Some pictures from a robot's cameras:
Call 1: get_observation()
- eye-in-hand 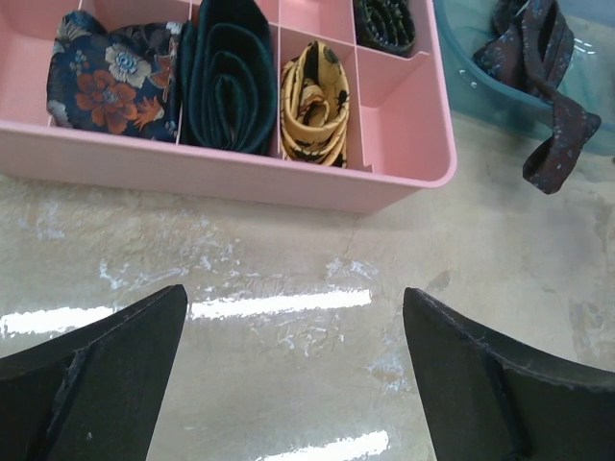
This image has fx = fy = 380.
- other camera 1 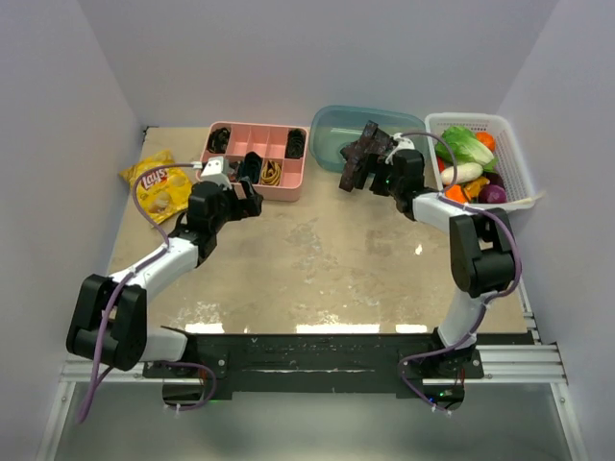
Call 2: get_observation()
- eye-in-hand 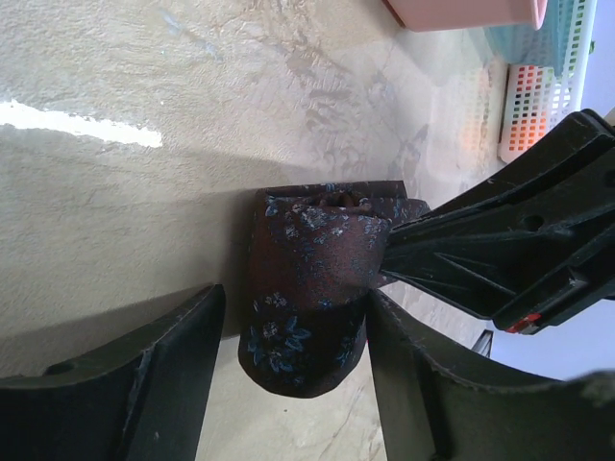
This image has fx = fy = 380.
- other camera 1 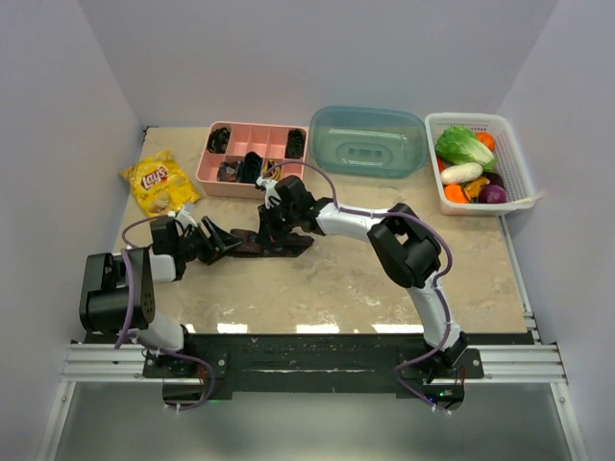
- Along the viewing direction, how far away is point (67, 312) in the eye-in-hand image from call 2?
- The depth is 107 millimeters.
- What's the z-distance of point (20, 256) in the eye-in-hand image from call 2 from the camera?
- Approximately 96 millimeters.
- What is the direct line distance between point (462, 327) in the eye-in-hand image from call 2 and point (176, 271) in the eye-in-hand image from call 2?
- Best guess: 558 millimeters.
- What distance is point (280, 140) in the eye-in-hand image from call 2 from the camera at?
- It's about 173 millimeters away.
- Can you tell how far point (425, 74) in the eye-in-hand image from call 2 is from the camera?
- Point (425, 74) in the eye-in-hand image from call 2 sits about 314 millimeters away.
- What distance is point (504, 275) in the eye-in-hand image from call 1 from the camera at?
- 358 millimeters, roughly.
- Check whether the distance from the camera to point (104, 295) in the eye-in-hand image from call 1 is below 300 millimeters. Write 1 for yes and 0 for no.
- 1
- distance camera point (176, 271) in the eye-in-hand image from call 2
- 136 millimeters.
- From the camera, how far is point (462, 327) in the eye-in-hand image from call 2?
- Its depth is about 594 millimeters.
